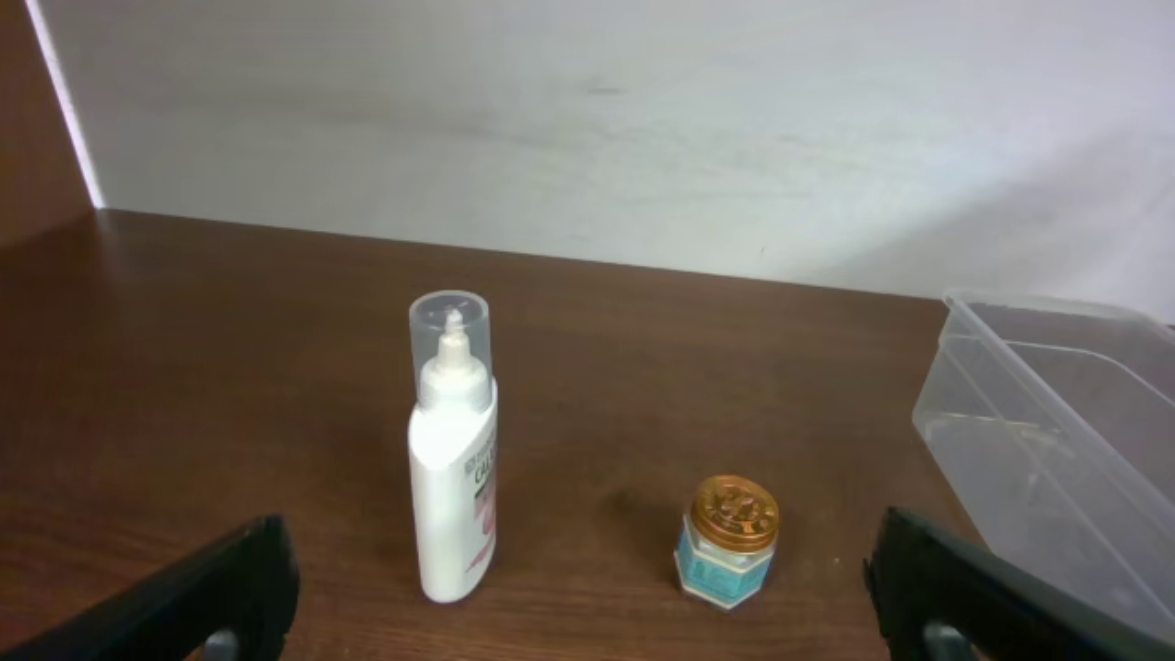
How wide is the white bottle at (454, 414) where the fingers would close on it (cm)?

3.4 cm.

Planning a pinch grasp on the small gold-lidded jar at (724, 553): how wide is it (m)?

0.041 m.

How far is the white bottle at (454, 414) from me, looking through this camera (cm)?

22.6 cm.

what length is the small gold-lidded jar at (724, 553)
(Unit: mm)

60 mm.

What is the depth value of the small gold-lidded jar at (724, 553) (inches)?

10.4 in.

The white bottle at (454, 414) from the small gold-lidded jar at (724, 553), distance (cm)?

13.5 cm.

